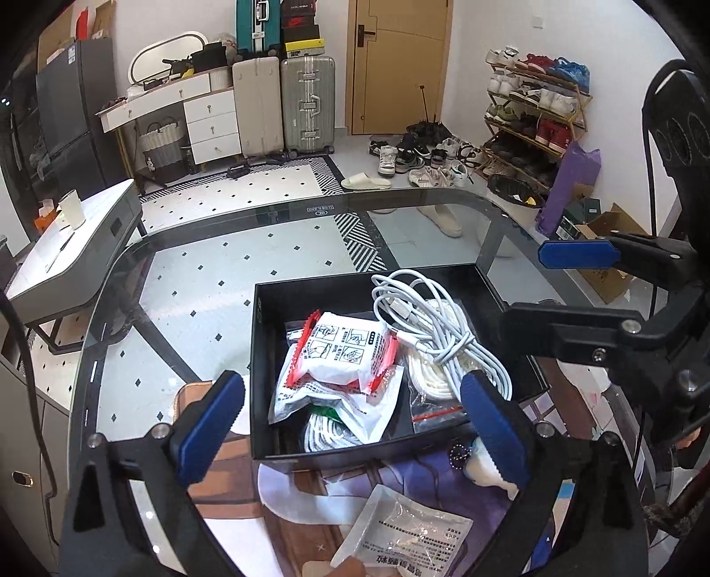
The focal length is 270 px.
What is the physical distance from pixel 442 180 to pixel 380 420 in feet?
4.555

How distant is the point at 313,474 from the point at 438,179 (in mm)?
1372

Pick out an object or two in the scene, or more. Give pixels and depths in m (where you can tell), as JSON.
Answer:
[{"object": "printed mat", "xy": [444, 488], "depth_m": 0.149}, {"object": "coiled white cable", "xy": [426, 320]}, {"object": "black box", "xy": [275, 337], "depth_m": 0.195}]

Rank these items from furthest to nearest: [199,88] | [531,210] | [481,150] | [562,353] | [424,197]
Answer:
1. [481,150]
2. [199,88]
3. [531,210]
4. [424,197]
5. [562,353]

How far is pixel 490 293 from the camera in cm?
18.6

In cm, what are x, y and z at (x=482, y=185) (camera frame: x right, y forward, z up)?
(81.8, 149.2, 69.0)

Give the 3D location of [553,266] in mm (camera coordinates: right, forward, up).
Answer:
(128, 140, 18)

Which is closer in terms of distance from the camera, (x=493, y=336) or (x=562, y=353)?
(x=562, y=353)

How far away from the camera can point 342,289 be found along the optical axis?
0.631 ft

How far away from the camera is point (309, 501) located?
0.144 meters

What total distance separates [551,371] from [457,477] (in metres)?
0.149

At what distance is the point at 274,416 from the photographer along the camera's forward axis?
0.143 meters

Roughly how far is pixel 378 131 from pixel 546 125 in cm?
149.5

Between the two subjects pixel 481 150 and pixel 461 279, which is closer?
pixel 461 279

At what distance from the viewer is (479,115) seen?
1639 mm

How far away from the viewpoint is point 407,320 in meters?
0.188

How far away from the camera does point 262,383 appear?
0.146 m

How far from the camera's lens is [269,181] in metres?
1.404
